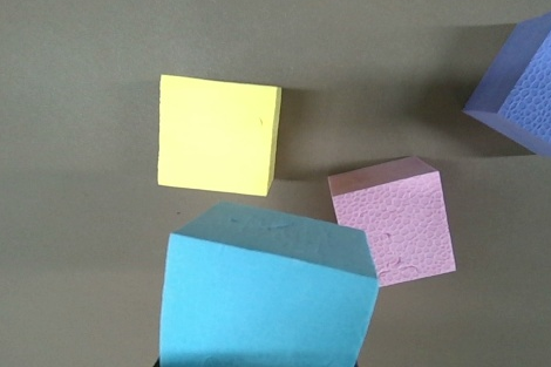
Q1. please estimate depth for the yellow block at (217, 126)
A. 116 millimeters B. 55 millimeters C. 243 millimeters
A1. C.

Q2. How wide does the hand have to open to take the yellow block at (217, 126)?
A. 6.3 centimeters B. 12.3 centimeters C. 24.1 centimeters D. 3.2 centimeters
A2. A.

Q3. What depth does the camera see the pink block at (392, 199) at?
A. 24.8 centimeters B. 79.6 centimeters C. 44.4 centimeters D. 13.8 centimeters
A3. A.

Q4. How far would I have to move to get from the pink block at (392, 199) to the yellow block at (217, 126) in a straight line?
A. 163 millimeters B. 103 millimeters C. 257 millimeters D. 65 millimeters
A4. B.

